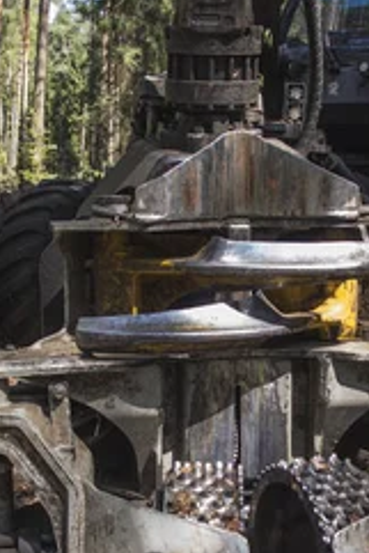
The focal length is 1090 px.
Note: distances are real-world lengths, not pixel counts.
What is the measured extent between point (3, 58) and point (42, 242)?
6181cm

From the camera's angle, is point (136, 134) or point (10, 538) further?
point (136, 134)

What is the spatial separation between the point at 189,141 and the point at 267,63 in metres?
1.49

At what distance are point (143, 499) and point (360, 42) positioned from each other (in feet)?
21.6

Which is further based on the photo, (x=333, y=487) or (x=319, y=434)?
(x=319, y=434)

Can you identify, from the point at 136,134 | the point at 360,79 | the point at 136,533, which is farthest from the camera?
the point at 360,79

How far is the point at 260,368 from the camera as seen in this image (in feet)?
11.4

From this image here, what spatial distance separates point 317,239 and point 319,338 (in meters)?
0.38

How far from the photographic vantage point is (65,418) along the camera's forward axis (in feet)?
10.3

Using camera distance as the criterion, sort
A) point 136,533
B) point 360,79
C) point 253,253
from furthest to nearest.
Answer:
point 360,79
point 253,253
point 136,533

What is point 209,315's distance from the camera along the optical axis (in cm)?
317

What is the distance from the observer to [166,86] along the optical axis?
4092 mm

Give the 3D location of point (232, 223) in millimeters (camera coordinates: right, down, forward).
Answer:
(154, -167, 3538)

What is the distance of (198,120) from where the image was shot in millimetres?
4028

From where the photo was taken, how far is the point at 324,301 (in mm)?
3600

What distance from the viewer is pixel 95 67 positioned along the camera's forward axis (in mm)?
34916

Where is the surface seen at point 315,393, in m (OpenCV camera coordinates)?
(0.42, 0.37, 3.45)

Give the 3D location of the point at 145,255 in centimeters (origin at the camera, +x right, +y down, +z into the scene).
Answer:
(-13, -7, 369)

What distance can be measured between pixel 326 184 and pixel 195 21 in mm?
781

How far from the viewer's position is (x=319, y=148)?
15.6 feet

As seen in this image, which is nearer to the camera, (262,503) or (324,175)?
(262,503)

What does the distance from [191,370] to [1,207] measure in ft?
11.5

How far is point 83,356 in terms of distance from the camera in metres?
3.28
